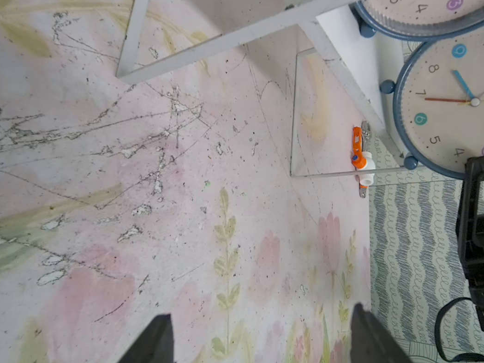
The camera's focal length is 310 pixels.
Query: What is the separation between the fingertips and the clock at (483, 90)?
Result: Approx. 25.8 cm.
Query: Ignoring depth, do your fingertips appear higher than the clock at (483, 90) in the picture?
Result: No.
